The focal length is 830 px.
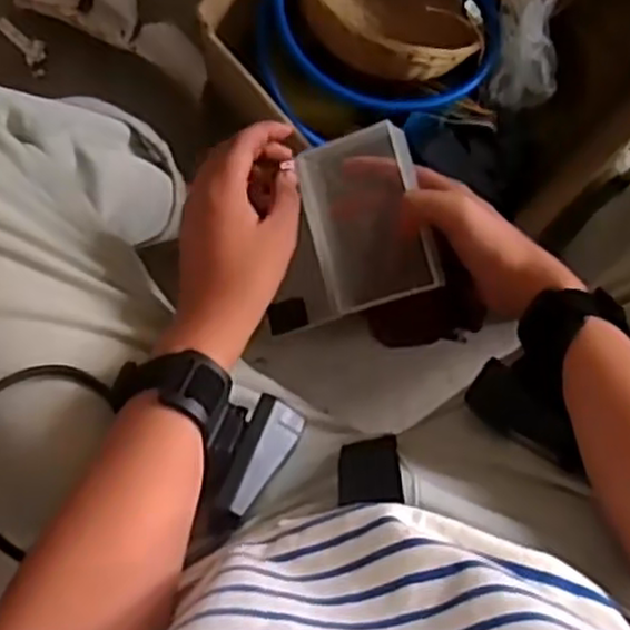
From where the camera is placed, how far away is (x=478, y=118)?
808 millimetres

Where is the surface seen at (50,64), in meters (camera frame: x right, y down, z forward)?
(-0.302, -0.290, 0.934)

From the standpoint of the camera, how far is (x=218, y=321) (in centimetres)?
46.9

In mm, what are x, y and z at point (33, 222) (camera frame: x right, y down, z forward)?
(-165, -57, 493)

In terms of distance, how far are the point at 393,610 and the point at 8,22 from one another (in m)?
0.844

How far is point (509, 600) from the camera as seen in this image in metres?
0.303

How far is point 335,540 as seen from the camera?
368 mm

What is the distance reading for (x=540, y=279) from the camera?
0.474m

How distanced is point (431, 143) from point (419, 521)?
54.4 centimetres

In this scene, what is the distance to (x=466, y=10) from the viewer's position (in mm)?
814

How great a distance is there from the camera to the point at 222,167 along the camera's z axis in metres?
0.480

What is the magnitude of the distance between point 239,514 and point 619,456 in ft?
0.629

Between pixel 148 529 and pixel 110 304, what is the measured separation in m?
0.145

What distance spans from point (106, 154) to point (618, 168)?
18.52 inches

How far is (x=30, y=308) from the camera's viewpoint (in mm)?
470

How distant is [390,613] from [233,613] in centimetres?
5.8

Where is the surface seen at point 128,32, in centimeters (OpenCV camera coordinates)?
(-21.4, -32.7, 92.9)

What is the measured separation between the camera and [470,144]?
81.3 cm
